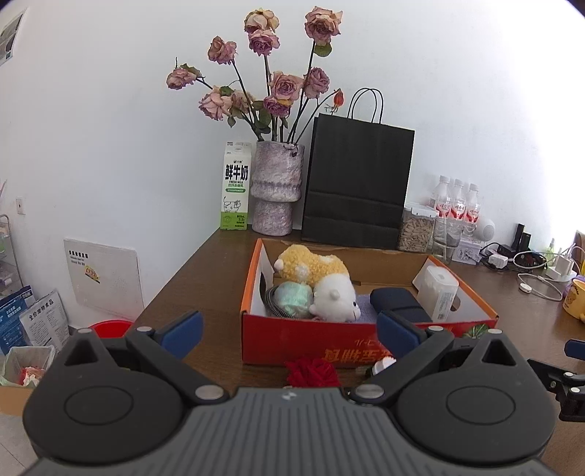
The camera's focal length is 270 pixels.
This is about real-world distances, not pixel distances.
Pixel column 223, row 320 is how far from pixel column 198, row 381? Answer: Straight line: 30.5 centimeters.
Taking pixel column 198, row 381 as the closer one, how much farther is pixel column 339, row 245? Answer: Pixel column 339, row 245 is 63.9 centimeters farther back.
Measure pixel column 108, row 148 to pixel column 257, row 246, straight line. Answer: About 74.5 centimeters, straight-line.
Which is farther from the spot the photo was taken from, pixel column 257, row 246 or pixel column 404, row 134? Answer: The farther one is pixel column 404, row 134.
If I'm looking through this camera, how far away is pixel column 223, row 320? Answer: 35.3 centimeters or so.
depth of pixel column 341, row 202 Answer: About 66.8 centimeters from the camera.
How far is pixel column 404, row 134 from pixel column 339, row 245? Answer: My estimate is 33.1 centimeters.
